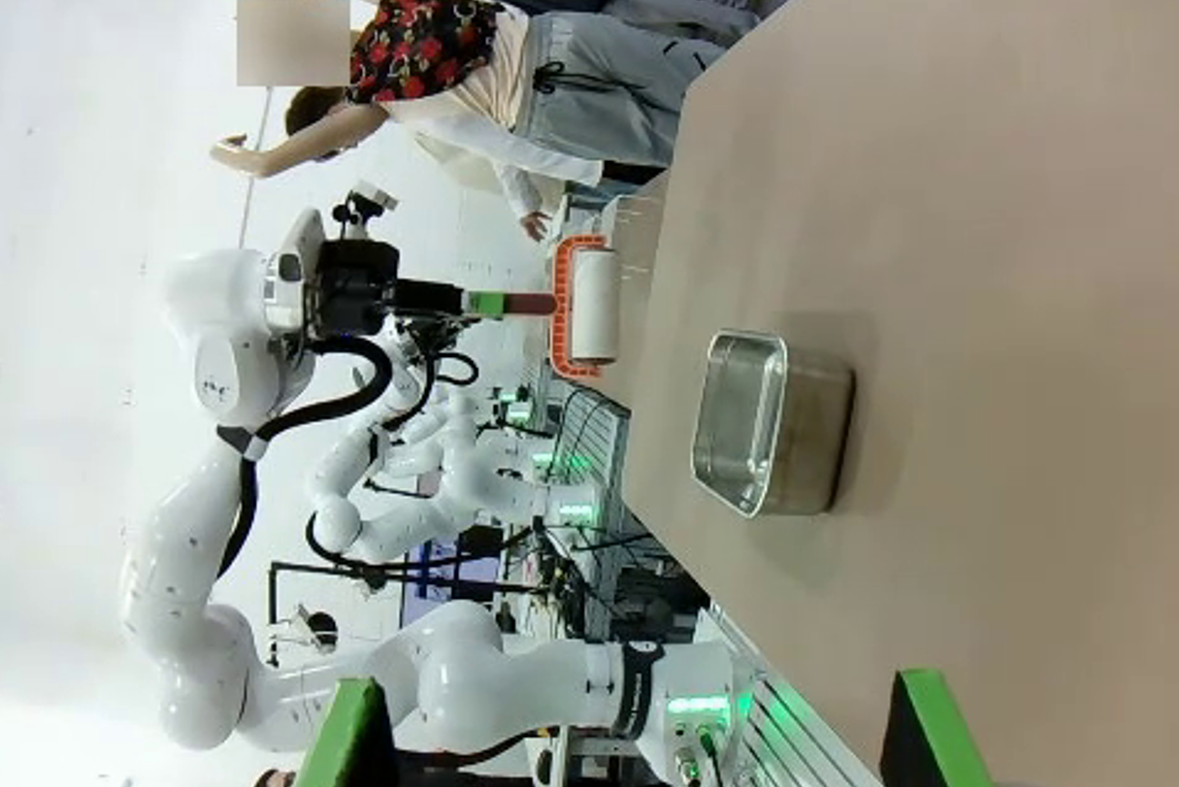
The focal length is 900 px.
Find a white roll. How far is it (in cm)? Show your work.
Pixel: (593, 321)
Edge pixels: (594, 250), (594, 361)
Span in pixels = 361 - 250 = 111 px
Actual span ≈ 10.5 cm
Depth = focal length * actual span / span in pixels = 900 * 10.5 / 111 = 85.1 cm
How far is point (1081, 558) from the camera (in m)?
0.364
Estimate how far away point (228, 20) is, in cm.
385.9
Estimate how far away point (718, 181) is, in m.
0.982
